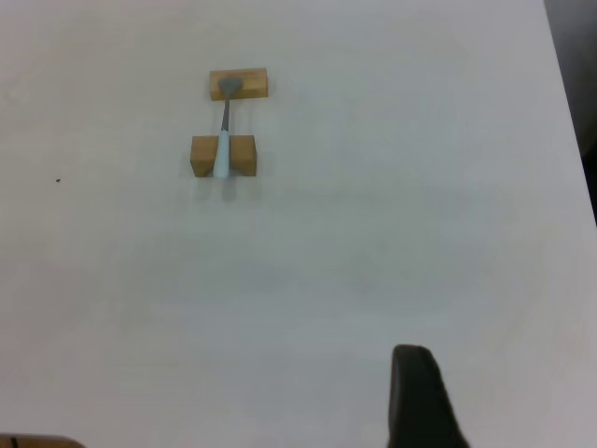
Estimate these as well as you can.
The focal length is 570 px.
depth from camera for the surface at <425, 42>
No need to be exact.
68 centimetres.
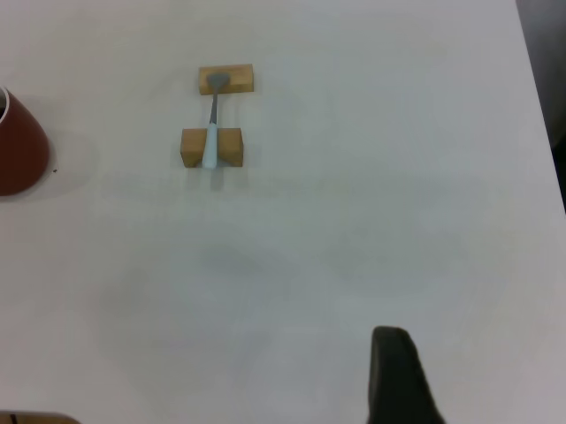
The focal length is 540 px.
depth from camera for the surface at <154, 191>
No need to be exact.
58 centimetres.
